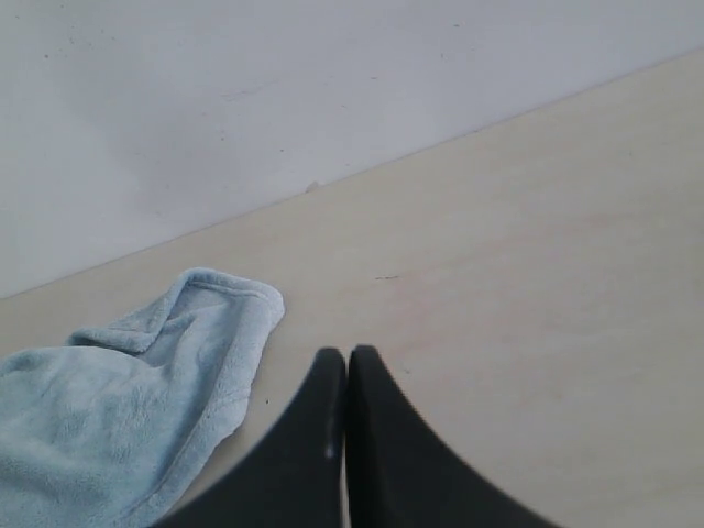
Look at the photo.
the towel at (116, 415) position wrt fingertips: left by 8 inches, then down by 9 inches, then forward by 11 inches
